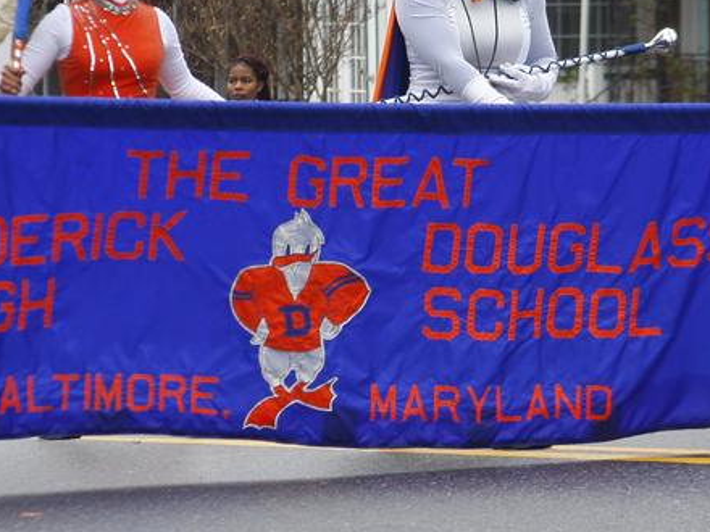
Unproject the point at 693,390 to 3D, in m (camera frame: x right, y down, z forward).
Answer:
(1.07, 0.40, 8.94)

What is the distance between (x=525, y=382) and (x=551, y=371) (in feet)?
0.30

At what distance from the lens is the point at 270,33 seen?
101 feet

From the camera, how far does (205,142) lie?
28.3 ft

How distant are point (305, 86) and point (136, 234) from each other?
2196cm

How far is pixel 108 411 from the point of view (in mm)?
8555

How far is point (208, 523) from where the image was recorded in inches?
315

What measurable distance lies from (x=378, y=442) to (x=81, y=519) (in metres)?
1.08

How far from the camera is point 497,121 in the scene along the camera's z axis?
28.8 feet

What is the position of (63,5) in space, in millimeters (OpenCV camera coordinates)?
(-1027, -919, 9936)

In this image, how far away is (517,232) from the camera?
8.82 meters

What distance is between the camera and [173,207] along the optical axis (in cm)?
860

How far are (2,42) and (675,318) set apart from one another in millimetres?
2610

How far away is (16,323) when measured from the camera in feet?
27.9

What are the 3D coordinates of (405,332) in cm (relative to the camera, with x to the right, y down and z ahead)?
(16, 21, 877)

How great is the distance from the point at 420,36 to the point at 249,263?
118 centimetres

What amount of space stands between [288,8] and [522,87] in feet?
70.8

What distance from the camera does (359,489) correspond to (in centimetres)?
858
